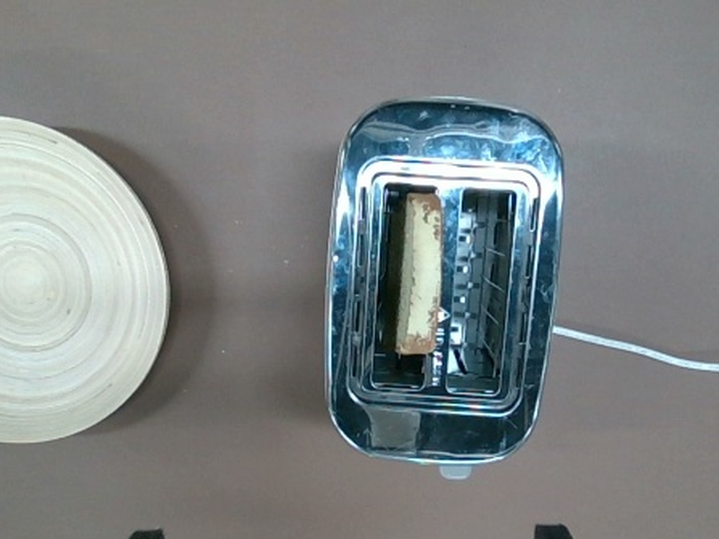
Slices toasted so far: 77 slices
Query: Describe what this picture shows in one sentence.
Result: A shiny metal toaster with a slice of bread in one of its two slots sits on a brownish-grey surface, next to a round, pale wooden-looking dish that is partly out of frame.
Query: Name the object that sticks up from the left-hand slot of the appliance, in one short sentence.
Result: It is a slice of bread.
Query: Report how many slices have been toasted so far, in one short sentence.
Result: So far, 77 slices have been toasted.
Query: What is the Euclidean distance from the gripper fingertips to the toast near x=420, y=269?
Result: 23.4 cm
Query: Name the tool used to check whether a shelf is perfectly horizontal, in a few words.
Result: A spirit level
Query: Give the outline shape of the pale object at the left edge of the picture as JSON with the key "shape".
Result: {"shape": "round"}
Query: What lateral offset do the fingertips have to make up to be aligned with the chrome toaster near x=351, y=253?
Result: 1.4 cm left
